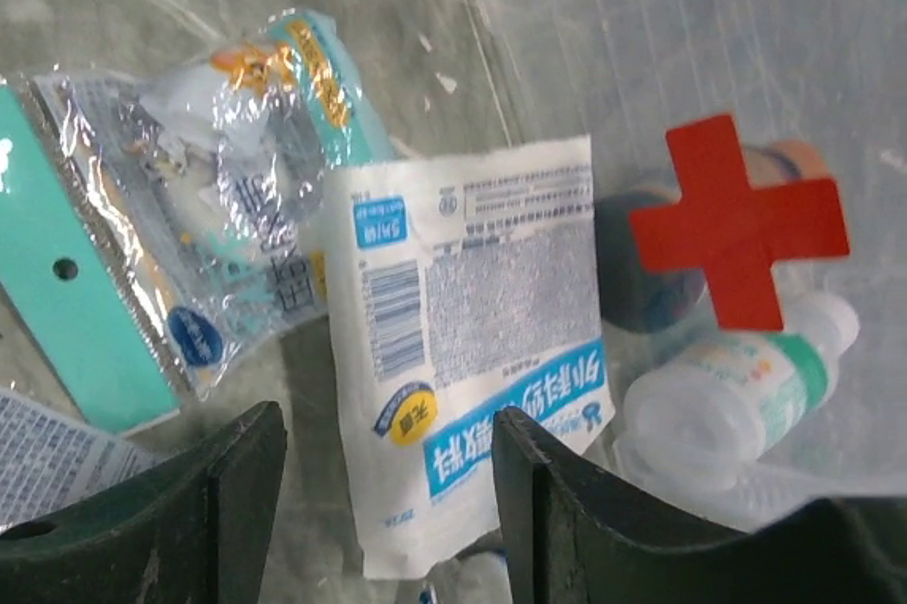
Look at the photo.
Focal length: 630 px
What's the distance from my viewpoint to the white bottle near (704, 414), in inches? 8.0 in.
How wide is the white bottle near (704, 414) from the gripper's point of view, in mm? 40 mm.
